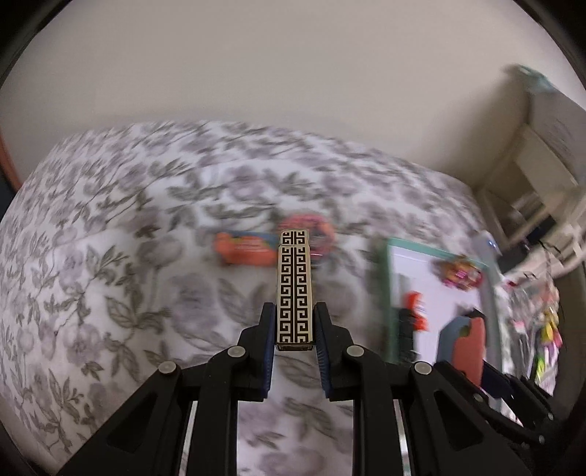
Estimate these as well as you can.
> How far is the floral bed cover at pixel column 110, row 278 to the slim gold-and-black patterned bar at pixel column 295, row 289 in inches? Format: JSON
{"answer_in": 9.9}
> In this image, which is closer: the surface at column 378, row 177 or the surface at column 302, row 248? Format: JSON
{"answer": "surface at column 302, row 248"}
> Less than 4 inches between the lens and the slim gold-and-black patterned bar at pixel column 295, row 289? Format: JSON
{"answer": false}
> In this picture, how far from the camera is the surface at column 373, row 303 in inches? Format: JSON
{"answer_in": 10.2}
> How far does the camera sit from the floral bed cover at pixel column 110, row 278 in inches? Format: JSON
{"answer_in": 8.5}
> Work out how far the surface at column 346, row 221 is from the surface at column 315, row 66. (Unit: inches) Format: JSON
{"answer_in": 12.4}
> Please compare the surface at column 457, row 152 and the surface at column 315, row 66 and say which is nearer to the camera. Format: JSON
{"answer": "surface at column 315, row 66"}
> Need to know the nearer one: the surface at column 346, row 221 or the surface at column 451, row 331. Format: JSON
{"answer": "surface at column 451, row 331"}
